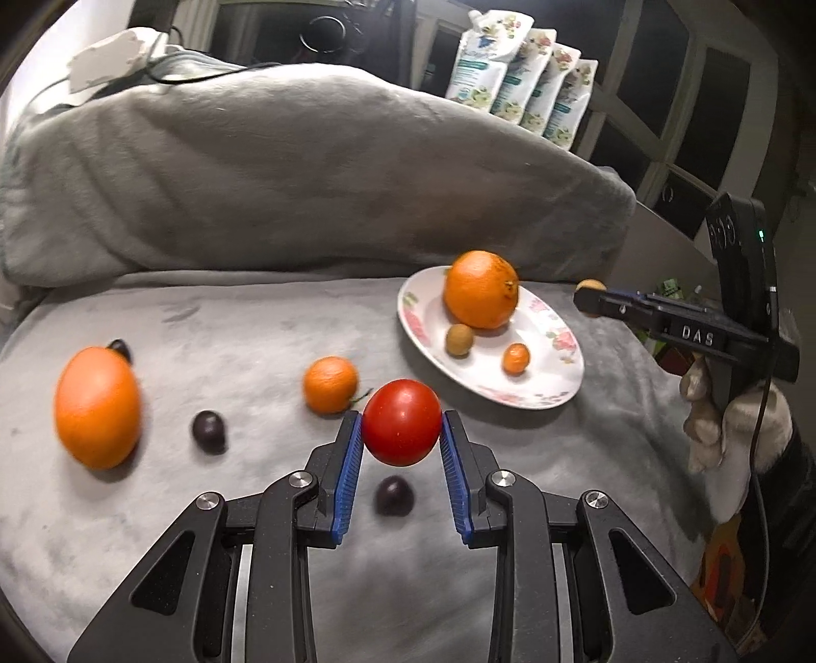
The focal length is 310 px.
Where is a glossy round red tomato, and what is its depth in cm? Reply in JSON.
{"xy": [403, 415], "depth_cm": 10.4}
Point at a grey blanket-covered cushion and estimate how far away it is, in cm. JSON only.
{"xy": [401, 592], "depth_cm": 12.4}
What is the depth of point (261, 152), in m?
0.193
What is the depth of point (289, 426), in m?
0.184
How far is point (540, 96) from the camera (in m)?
0.380
